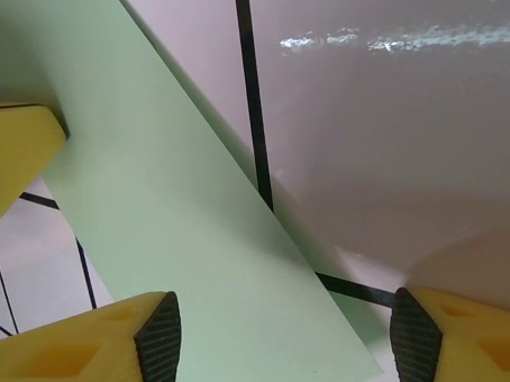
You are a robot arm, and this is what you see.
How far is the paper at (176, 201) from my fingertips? 52 millimeters
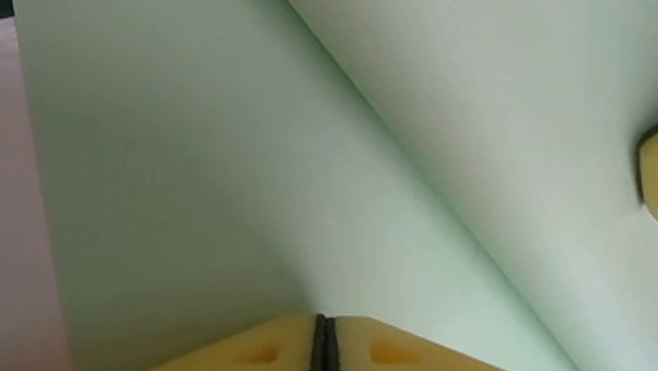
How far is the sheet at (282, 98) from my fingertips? 33 millimeters
